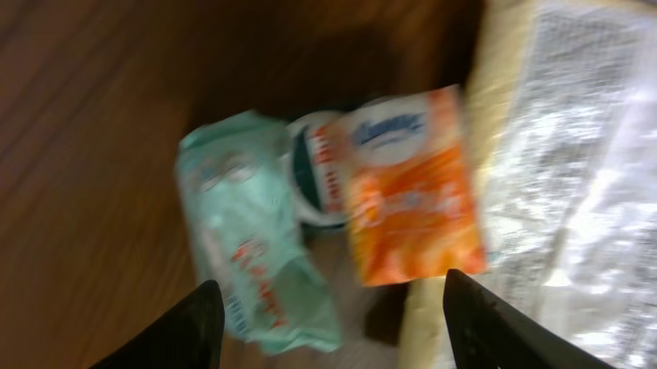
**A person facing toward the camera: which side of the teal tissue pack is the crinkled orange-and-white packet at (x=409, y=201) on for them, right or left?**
Left.

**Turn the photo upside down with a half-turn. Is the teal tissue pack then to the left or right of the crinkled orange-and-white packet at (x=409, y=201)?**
Right.

